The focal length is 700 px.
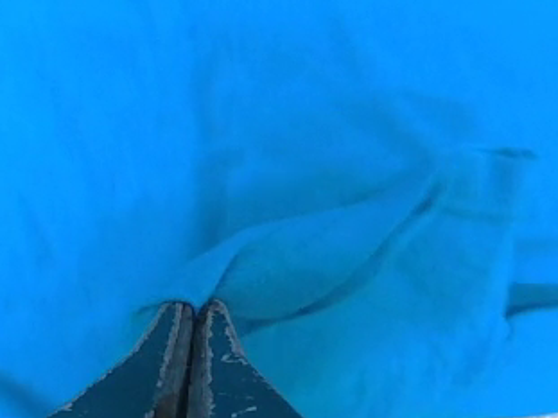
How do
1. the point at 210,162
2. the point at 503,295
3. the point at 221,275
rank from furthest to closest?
the point at 503,295, the point at 210,162, the point at 221,275

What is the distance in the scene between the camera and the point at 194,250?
26.0cm

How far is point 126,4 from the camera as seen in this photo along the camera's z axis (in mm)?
251

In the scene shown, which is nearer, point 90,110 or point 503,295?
point 90,110

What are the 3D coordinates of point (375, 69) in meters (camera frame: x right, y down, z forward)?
(0.038, -0.055, 0.282)

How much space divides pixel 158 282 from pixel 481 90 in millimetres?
153

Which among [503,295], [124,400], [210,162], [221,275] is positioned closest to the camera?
[124,400]

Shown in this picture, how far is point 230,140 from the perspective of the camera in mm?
264

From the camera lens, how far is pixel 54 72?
0.244m

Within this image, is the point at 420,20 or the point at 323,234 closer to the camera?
the point at 323,234

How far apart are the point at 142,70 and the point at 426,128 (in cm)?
11.5

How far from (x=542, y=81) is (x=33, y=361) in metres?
0.234

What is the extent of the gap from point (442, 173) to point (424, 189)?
11mm

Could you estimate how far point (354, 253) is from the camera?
10.21 inches

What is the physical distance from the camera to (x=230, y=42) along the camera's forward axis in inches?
10.37

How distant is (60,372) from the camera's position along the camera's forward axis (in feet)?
0.813

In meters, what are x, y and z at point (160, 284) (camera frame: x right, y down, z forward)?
(-0.044, 0.028, 0.257)

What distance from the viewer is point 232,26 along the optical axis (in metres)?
0.263

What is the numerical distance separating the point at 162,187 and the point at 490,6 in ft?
0.508

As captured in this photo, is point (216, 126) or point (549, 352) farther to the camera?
point (549, 352)

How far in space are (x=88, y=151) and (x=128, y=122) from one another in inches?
0.70

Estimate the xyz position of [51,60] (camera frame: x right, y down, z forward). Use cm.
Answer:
(-8.0, -5.3, 24.4)

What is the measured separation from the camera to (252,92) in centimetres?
26.6
